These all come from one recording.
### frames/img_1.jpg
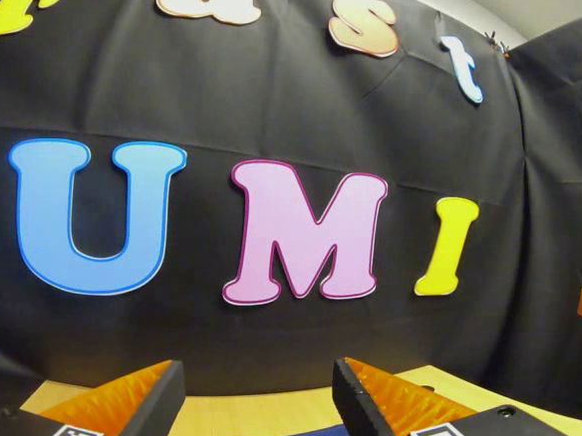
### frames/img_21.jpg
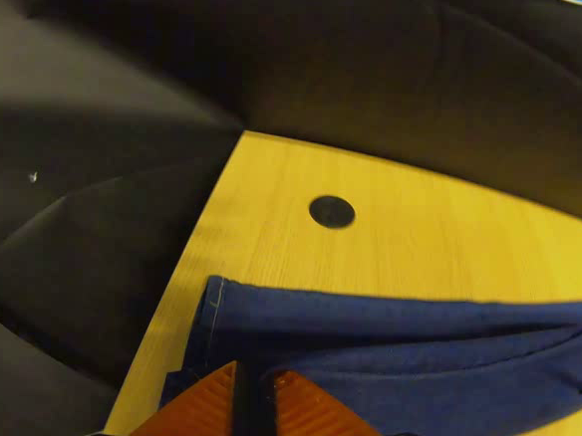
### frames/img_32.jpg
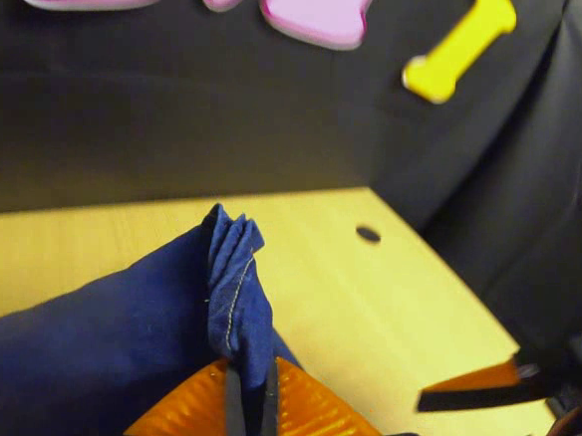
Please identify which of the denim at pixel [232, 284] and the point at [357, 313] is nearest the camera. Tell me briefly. Looks like the denim at pixel [232, 284].
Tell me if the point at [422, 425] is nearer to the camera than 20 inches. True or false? True.
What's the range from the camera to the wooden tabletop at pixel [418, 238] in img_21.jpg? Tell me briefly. Around 13.7 inches.
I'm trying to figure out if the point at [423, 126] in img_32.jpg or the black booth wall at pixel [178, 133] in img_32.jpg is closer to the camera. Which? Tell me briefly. The closer one is the black booth wall at pixel [178, 133] in img_32.jpg.
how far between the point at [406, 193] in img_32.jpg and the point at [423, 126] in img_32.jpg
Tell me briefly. I'd say 8.3 inches.
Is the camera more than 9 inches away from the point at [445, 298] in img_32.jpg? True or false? True.
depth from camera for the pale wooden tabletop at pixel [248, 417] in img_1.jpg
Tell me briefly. Roughly 22.7 inches.
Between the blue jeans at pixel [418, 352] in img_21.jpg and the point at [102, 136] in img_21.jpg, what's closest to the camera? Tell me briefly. That would be the blue jeans at pixel [418, 352] in img_21.jpg.
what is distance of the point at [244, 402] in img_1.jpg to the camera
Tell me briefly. Somewhere near 25.2 inches.
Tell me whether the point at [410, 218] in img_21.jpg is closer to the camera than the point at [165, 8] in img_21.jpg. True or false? False.
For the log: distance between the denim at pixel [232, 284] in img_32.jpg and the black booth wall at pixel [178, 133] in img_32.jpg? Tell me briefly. Just about 9.7 inches.
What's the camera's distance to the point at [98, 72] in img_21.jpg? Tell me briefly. Depth: 10.8 inches.
